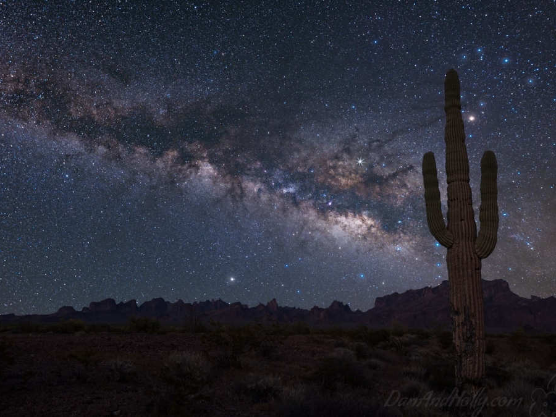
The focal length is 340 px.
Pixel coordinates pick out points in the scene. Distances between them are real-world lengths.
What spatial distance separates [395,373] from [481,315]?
589cm

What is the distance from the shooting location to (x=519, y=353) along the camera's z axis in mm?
20539

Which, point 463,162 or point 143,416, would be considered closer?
point 143,416

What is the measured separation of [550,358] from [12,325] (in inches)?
1441

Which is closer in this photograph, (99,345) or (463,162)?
(463,162)

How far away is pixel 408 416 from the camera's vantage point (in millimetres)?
6995

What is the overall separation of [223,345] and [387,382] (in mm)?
6082

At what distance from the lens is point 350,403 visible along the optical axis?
680 cm

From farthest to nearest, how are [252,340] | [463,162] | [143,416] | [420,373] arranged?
[252,340] → [420,373] → [463,162] → [143,416]

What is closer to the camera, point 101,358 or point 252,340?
point 101,358

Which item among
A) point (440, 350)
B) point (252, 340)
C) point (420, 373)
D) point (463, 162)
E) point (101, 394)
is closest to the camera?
point (101, 394)

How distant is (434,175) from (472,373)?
566cm

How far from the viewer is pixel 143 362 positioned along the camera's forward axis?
12216 millimetres

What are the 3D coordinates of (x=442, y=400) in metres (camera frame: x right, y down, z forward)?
(3.91, 4.60, 8.31)

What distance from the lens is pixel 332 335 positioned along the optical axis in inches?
1039

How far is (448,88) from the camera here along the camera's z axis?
1154 centimetres

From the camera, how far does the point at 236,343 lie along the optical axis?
13403 mm

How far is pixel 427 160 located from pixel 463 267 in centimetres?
378

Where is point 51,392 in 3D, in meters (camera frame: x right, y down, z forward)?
(-5.56, 4.52, 8.22)

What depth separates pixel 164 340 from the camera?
1886 cm

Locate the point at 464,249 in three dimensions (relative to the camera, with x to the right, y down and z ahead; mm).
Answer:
(5035, 1127, 9438)

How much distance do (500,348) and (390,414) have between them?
68.7 ft

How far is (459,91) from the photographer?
448 inches
